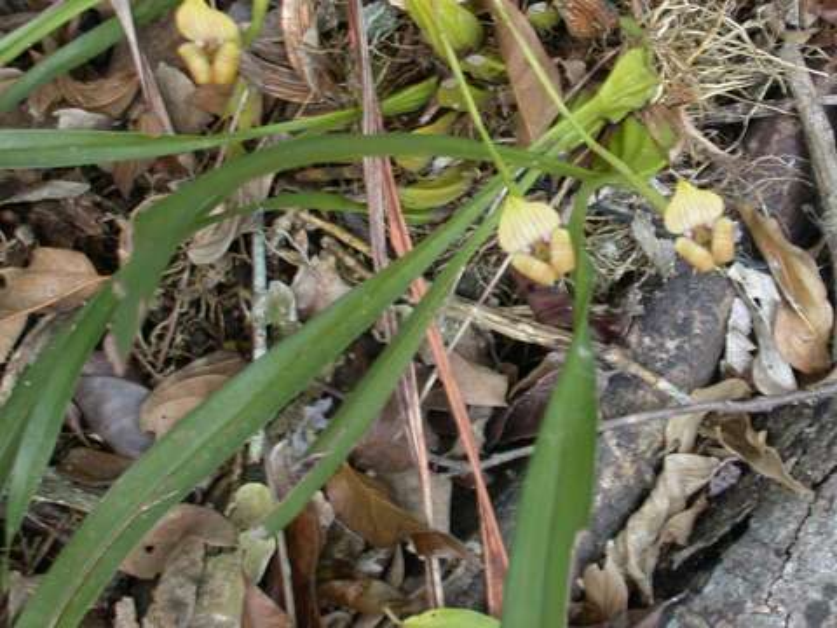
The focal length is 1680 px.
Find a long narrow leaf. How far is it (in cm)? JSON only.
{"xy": [243, 170], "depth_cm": 65.0}
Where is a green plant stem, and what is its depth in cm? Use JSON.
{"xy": [476, 114], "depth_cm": 68.3}
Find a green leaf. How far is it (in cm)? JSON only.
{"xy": [374, 388], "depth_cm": 65.3}
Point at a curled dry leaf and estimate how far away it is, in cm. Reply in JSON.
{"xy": [797, 293], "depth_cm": 74.3}
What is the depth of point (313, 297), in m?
0.776
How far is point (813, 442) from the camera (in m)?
0.722
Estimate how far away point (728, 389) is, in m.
0.747
